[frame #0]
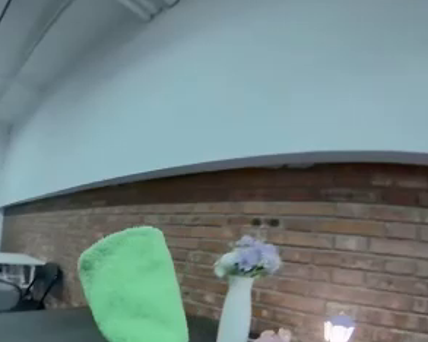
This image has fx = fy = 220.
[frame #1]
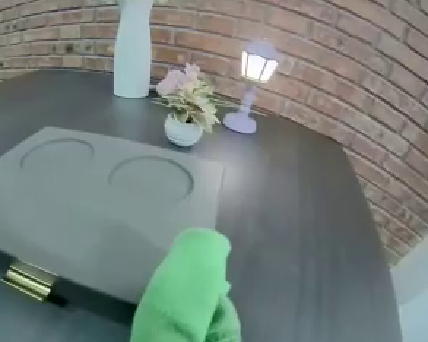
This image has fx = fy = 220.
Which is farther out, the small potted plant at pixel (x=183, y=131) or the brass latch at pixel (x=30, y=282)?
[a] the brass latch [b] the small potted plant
b
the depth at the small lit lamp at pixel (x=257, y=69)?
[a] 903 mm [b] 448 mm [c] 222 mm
b
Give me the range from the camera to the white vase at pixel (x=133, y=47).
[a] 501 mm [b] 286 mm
a
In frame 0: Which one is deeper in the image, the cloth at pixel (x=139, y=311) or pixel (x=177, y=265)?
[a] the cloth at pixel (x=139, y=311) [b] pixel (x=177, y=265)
b
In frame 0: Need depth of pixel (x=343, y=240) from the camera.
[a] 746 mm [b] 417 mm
a
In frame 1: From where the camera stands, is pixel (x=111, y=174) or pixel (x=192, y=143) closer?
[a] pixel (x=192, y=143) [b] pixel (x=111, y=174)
b
